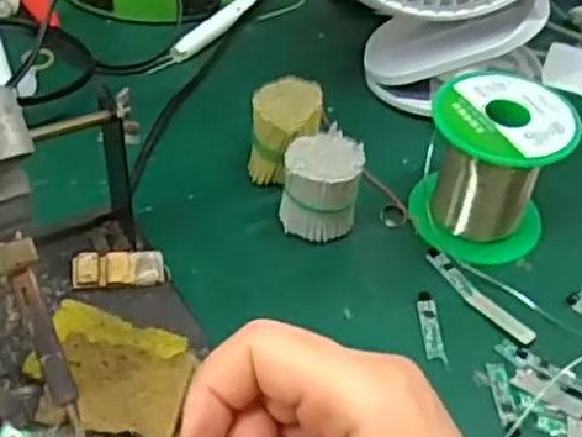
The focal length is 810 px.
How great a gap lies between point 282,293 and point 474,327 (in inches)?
3.58

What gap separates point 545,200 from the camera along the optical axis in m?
0.438

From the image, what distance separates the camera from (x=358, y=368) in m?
0.227

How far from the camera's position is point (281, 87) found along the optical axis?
42.6 centimetres

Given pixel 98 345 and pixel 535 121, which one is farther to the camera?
pixel 535 121

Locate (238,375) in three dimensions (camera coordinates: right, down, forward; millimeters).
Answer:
(-15, 46, 235)

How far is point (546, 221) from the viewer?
43.2cm

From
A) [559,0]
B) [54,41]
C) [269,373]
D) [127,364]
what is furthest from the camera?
[559,0]

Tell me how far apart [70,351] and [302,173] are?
13.3 centimetres

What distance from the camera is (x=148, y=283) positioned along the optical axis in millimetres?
371

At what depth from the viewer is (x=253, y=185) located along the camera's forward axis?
438mm

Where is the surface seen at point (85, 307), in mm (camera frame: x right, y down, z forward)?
(-91, 40, 355)

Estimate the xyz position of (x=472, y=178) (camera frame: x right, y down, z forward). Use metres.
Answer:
(0.090, -0.020, 0.403)

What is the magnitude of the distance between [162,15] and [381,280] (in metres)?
0.254

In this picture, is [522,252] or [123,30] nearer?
[522,252]

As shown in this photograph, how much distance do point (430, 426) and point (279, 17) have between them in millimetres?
394

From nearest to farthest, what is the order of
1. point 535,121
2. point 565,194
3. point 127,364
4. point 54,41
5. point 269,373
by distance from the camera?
point 269,373 → point 127,364 → point 535,121 → point 565,194 → point 54,41

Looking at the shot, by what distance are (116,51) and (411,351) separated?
1.013 ft

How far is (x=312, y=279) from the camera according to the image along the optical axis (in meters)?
0.395

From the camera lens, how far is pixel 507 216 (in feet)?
1.360

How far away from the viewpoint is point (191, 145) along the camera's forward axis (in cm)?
46.0

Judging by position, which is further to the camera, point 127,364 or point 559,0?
point 559,0

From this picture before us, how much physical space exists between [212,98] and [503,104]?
17.9cm
